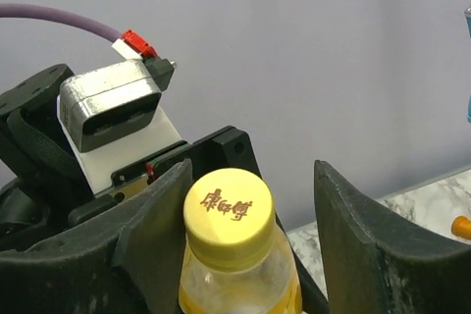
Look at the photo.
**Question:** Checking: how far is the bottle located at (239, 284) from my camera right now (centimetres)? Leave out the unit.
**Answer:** 13.3

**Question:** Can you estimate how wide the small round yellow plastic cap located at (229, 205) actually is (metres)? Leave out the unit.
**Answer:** 0.028

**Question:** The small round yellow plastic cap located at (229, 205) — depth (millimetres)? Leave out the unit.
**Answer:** 122

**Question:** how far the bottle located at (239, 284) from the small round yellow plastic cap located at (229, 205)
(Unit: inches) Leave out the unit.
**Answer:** 1.3

